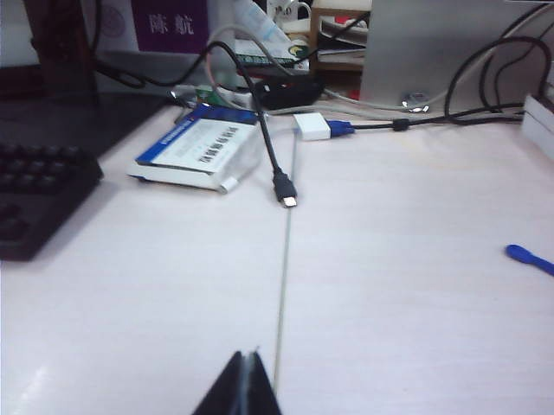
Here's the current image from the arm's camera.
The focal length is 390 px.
Tell me how much more distant pixel (97, 182) is than the keyboard near (34, 199). [centimeters] Tell me briefly. About 6.2 centimetres further away.
How far into the scene is the booklet near (203, 152), counting from the camera, in centimeters? Tell me briefly. Somewhere near 44.2 centimetres.
Tell me: pixel (405, 281) or pixel (527, 101), which is nearer the camera? Tell me briefly. The closer one is pixel (405, 281).
Do you think pixel (183, 19) or pixel (426, 247) is closer to the camera? Tell me briefly. Pixel (426, 247), I think.
Is pixel (15, 295) at less than 10 centimetres from the camera? Write 1 for yes and 0 for no. 0
Let me know the depth of pixel (434, 269). [centimeters] Tell me briefly. I'd say 32.6 centimetres.
What's the distance between the keyboard near (34, 199) and the booklet near (203, 152), in centimeters? Tell me briefly. Somewhere around 16.9 centimetres.
